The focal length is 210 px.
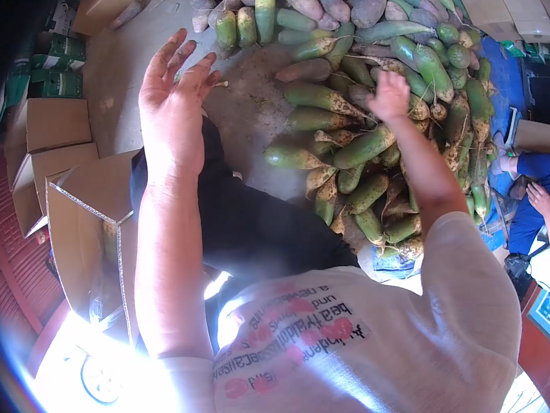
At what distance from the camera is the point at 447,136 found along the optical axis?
17.35 inches

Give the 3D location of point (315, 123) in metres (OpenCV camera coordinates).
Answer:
(0.104, -0.224, 0.536)

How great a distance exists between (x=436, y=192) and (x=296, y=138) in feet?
1.380

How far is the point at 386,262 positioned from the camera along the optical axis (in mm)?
754

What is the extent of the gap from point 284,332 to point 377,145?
46.6 cm

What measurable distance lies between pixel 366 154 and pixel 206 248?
42.7cm

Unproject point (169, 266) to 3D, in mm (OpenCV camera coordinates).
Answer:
(-94, 52, 165)

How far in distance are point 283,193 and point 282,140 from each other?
0.535 feet

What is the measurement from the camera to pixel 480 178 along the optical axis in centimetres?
47.7

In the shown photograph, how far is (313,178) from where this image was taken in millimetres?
599

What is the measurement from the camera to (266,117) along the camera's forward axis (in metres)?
0.587

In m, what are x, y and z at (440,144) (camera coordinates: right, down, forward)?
(0.506, -0.198, 0.488)

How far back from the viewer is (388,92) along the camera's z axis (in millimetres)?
348

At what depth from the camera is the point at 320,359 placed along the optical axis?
14.5cm

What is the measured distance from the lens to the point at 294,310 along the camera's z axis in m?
0.200

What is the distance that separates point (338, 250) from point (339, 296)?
18.9cm

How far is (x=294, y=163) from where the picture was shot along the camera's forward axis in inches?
22.70

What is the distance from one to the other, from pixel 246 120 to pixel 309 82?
21.1cm
